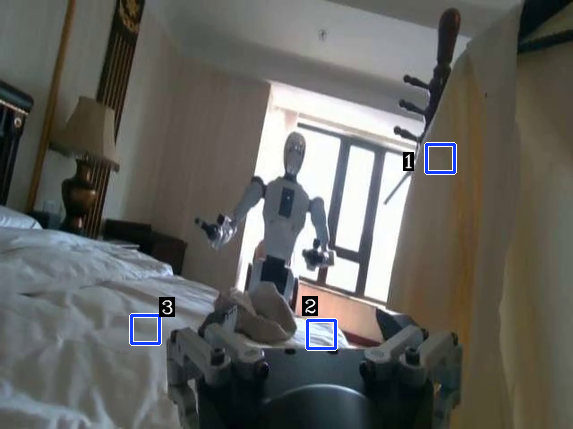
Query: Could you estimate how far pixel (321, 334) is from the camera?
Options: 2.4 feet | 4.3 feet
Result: 4.3 feet
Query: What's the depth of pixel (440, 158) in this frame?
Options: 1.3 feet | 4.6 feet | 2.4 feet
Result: 1.3 feet
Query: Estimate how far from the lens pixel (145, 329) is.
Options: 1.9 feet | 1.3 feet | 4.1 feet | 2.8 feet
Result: 2.8 feet
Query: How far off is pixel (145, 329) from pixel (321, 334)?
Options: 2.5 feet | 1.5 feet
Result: 2.5 feet
